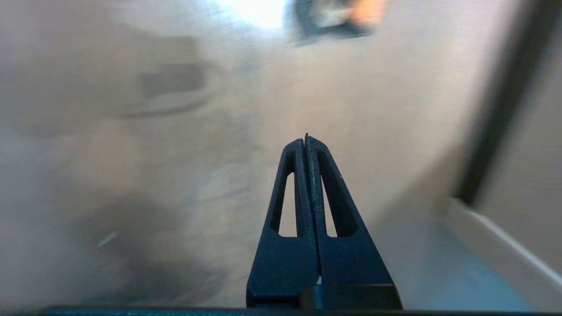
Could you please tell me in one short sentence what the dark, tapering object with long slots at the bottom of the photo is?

It is the robot's or hand-held tool's gripper.

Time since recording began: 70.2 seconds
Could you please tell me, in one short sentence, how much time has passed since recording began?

70.2 seconds have passed since recording began.

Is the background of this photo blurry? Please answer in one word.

Yes

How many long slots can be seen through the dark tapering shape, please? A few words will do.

Two slots

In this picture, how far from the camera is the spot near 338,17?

329 mm.

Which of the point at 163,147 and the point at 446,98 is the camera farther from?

The point at 446,98.

